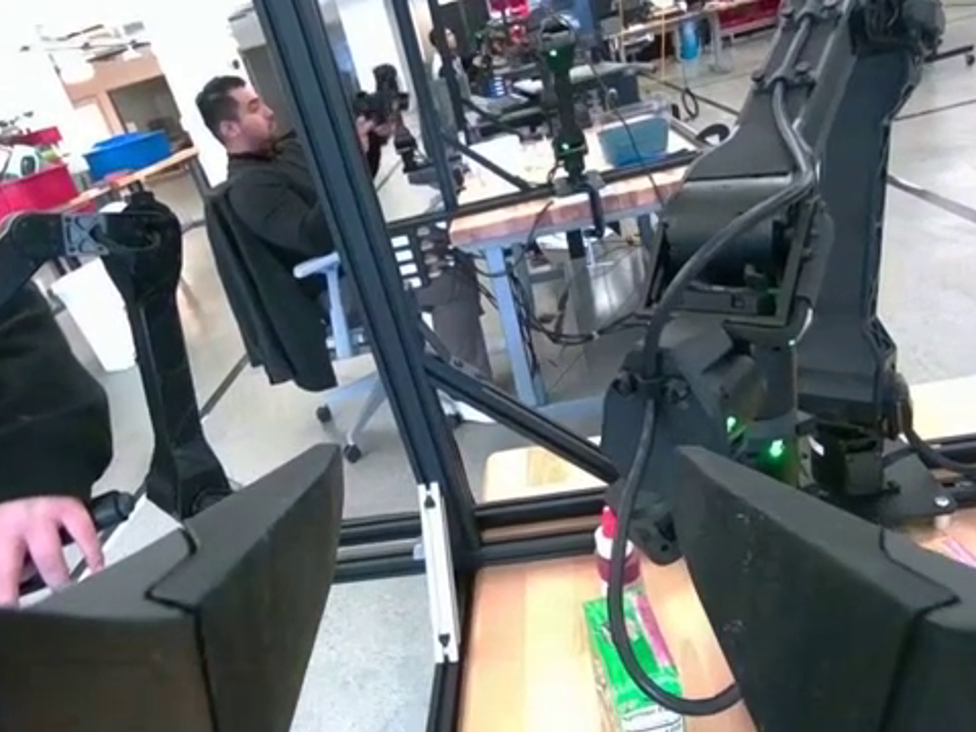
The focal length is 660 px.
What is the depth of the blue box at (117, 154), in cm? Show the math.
Physical size ~ 55.2 cm
Edges: (88, 162), (167, 142)
Apparent size = sqrt((167 - 88)**2 + (162 - 142)**2) = 81 px
Distance from the camera = focal length * physical size / apparent size = 660 * 55.2 / 81 = 449.8 cm
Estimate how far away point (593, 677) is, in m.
0.514
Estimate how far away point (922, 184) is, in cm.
341.2
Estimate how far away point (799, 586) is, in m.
0.074
